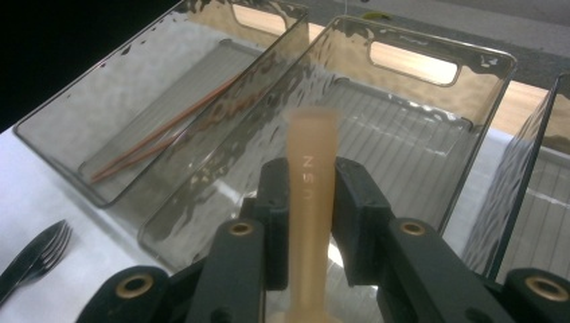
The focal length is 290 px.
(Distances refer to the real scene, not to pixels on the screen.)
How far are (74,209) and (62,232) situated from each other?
27mm

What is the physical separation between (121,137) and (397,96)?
31.2 cm

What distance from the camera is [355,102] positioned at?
31.3 cm

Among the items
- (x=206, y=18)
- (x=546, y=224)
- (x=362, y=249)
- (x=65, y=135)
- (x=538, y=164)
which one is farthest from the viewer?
(x=206, y=18)

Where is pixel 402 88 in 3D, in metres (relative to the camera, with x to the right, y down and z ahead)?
(0.121, -0.075, 0.299)

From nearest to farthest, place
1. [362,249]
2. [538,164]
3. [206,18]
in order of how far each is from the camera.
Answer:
[362,249] < [538,164] < [206,18]

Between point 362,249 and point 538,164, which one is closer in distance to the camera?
point 362,249

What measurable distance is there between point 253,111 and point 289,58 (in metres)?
0.097

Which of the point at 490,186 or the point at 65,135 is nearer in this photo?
the point at 490,186

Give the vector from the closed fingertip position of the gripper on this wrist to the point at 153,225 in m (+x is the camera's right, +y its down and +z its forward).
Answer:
(-0.093, 0.035, 0.075)

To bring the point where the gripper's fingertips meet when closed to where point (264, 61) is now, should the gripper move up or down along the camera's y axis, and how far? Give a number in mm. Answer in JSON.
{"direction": "up", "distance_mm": 98}

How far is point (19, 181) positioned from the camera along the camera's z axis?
324mm

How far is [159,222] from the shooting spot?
192 mm

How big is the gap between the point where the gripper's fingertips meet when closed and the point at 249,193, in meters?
0.163

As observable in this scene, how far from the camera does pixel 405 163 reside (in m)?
0.267

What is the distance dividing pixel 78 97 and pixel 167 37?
4.65 inches

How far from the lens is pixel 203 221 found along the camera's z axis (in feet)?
0.771

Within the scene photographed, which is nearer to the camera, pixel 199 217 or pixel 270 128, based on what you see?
pixel 199 217

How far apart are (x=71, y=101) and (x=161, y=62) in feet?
0.351

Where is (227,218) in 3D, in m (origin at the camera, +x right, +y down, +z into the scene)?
(-0.052, 0.052, 0.266)

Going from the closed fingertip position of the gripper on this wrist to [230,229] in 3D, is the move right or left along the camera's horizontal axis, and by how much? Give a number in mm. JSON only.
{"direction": "left", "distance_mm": 22}

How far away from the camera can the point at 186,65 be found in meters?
0.381

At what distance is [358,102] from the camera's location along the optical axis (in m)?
0.313

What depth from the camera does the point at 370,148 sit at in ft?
0.919

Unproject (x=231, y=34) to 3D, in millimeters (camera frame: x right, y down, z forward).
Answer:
(-73, -176, 405)

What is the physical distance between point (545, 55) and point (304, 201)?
163.6cm

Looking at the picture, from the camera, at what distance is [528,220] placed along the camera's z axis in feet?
0.736
